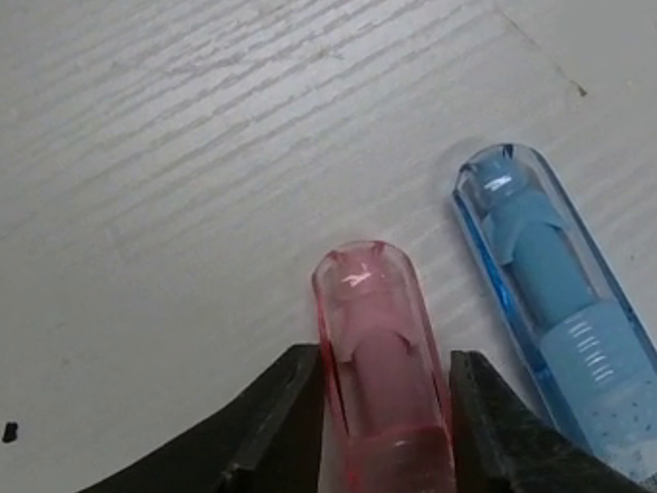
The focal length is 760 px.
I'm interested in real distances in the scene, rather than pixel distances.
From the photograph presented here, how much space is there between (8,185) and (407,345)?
3.25 inches

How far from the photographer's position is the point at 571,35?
6.17 inches

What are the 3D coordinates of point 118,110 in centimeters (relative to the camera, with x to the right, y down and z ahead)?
(-4.0, -2.6, 15.4)

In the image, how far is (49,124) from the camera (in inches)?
6.03

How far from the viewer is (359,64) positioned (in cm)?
15.5

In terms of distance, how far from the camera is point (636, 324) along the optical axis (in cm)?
14.5

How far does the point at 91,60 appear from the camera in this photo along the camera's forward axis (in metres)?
0.154

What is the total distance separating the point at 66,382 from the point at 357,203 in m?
0.067

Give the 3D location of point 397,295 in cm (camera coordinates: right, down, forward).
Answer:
(1.4, 1.0, 14.7)

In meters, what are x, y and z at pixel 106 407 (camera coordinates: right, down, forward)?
(-0.043, 0.032, 0.152)

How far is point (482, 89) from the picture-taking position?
0.156 meters

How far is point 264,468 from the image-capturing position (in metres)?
0.088

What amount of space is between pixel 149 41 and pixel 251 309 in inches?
2.21

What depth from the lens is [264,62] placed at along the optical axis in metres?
0.155

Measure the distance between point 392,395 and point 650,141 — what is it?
0.078m

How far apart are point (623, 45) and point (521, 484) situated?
0.373 ft

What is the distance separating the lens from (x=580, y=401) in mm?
142

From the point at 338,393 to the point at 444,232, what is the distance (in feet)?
0.129
